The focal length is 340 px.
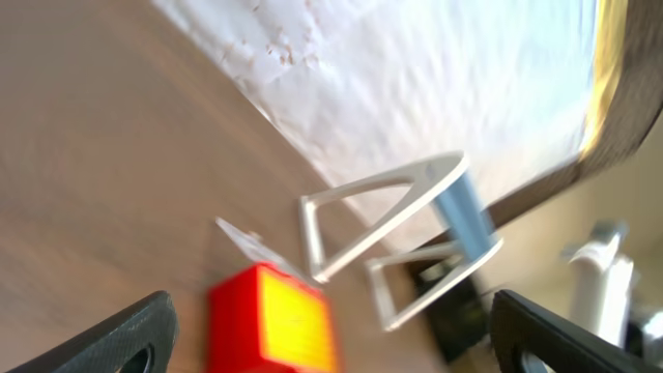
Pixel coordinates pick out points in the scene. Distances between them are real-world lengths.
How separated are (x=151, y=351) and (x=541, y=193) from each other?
128.5cm

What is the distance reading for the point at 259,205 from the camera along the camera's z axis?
46.8 cm

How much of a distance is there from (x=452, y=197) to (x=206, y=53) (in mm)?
455

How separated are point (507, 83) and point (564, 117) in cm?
25.7

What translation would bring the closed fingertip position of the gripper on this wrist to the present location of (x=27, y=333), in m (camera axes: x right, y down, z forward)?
(-0.157, 0.041, 0.080)

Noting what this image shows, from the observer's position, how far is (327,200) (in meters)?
0.589

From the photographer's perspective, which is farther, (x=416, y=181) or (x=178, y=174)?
(x=416, y=181)

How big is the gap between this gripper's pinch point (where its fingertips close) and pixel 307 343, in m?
0.230

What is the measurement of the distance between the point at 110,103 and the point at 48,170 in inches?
4.16

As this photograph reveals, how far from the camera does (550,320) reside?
0.071 meters

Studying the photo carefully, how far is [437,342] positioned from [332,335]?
75.3 centimetres

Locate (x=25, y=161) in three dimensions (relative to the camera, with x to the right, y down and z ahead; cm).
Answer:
(-19.5, -1.8, 21.7)

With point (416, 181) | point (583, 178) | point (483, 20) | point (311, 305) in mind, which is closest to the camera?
point (311, 305)

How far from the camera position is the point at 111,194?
263mm

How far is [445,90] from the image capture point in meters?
0.719

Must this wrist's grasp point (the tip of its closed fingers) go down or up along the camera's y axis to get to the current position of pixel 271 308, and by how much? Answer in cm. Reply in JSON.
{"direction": "down", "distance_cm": 6.5}

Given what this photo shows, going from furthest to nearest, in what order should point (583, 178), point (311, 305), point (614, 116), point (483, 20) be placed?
point (583, 178), point (614, 116), point (483, 20), point (311, 305)

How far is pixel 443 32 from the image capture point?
2.046 feet

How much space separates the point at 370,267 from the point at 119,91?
2.003 feet

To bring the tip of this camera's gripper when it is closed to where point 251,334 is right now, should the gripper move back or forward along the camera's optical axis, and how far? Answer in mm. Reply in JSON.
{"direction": "forward", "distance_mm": 160}

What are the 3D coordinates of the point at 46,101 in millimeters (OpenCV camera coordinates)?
(-210, -66, 251)

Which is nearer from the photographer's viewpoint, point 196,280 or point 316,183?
point 196,280

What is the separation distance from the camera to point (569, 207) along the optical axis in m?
1.282

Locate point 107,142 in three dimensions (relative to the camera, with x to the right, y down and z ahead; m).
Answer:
(-0.185, -0.039, 0.284)

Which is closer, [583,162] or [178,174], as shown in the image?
[178,174]

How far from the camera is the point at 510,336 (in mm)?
81

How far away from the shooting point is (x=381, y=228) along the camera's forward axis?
48.5 centimetres
